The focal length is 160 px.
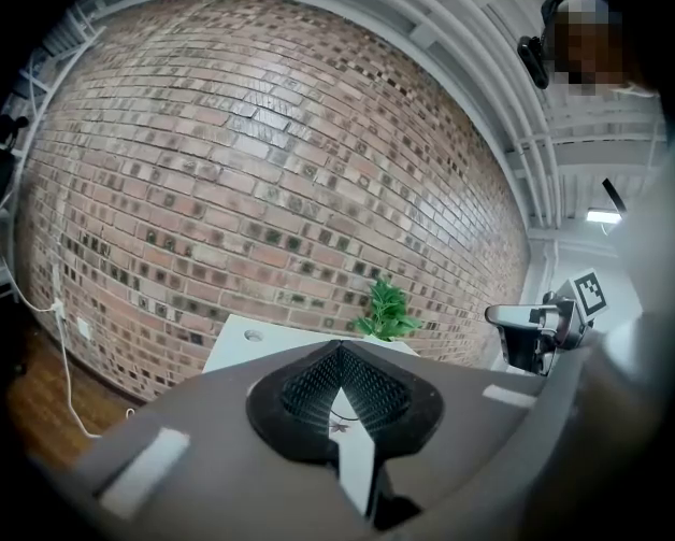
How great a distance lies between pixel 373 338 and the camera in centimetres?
49.5

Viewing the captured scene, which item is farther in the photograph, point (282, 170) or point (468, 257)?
point (468, 257)

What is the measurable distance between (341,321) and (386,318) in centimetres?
18.5

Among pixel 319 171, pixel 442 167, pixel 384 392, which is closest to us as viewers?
pixel 384 392

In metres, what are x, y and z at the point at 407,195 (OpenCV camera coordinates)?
(0.297, -0.316, 0.613)

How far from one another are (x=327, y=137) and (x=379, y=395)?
64.7 centimetres

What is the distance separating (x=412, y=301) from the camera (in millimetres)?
743

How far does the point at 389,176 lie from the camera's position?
1.862 feet

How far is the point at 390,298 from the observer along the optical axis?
526mm

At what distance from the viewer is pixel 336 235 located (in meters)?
0.543

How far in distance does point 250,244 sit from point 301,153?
0.331 metres

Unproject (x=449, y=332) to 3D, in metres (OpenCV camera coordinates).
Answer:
(0.783, 0.441, 0.967)

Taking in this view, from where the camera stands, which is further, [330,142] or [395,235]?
[395,235]

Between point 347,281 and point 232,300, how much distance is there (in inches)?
15.73

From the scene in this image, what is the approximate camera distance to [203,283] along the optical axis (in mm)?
420

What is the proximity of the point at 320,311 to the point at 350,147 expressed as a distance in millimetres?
602

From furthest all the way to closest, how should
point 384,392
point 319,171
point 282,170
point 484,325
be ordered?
point 484,325, point 319,171, point 282,170, point 384,392

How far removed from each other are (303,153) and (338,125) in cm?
17.7

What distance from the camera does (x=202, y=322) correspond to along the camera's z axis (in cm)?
43.7

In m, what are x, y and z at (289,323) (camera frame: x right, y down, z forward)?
(-0.169, 0.187, 0.548)

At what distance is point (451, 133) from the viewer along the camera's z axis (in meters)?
0.652

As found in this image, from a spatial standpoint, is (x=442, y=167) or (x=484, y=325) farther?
(x=484, y=325)

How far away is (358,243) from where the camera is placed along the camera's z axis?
1.899 ft
